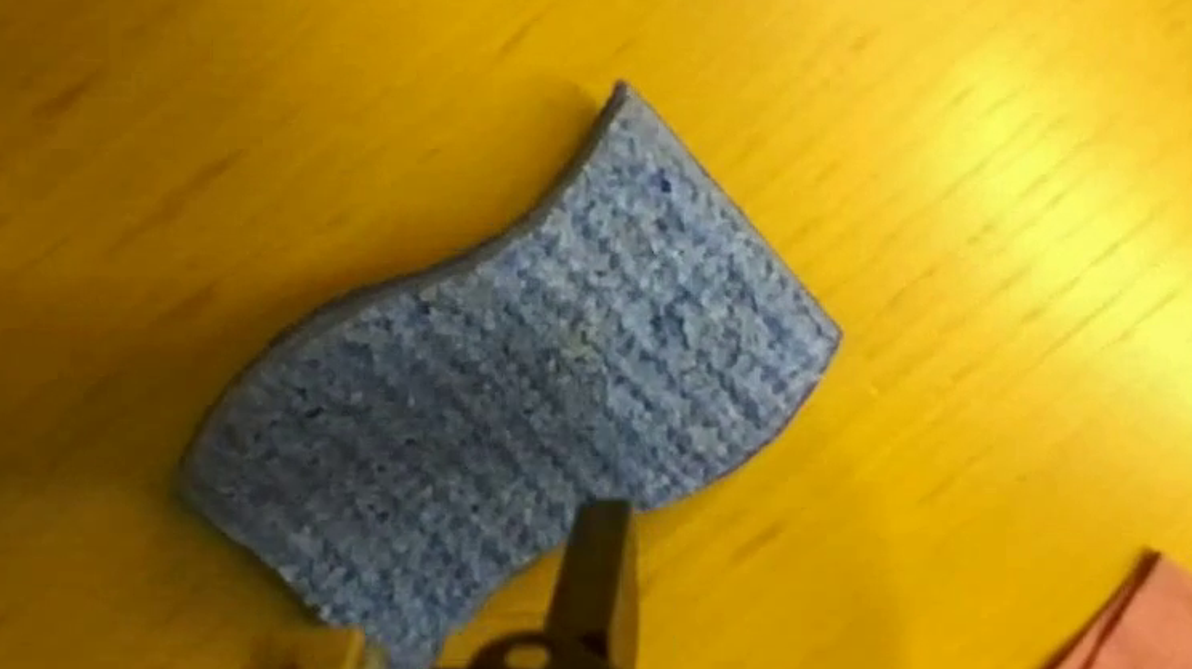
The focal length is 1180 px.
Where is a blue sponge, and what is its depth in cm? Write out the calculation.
Pixel: (575, 367)
Edges: (278, 571), (748, 224)
Apparent size = √((748 - 278)² + (571 - 224)²) = 584 px
Actual size ≈ 11.2 cm
Depth = focal length · actual size / apparent size = 1180 · 11.2 / 584 = 22.6 cm
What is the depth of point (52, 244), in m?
0.224
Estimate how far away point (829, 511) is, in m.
0.255
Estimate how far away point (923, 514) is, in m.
0.258
